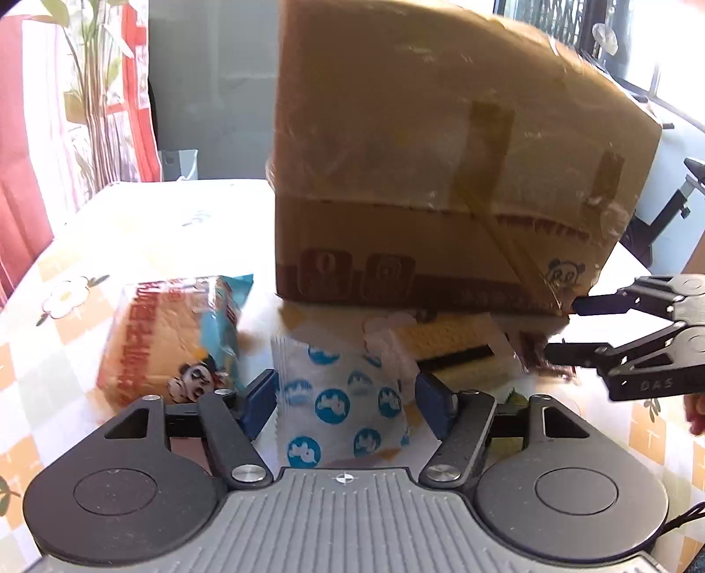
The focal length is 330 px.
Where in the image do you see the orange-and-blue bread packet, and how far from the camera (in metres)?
[176, 340], 0.162 metres

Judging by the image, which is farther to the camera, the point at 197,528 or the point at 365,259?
the point at 365,259

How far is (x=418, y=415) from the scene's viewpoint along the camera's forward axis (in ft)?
0.621

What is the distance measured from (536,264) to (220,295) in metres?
0.230

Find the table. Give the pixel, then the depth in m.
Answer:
[146, 221], 0.325 m

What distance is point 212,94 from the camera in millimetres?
1062

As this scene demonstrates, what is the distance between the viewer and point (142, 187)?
1.299 feet

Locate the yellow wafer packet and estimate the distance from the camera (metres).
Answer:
(458, 348), 0.204 metres

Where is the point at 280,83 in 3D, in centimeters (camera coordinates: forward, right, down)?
(14.6, -3.4, -11.4)

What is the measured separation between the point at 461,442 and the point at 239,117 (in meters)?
1.424

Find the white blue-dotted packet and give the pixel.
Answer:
[344,397]

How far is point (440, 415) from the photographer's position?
0.100m

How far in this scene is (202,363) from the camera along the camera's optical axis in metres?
0.155

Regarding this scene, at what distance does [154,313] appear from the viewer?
0.561ft

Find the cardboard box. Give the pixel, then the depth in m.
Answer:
[441,168], 0.175 m

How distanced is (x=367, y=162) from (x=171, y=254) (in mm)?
211

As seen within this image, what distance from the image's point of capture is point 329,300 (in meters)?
0.248

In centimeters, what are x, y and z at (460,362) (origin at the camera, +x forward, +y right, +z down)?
(19.8, 7.4, 4.0)

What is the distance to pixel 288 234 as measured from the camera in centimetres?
20.7

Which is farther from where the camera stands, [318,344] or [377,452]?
[318,344]

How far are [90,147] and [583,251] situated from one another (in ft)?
2.150
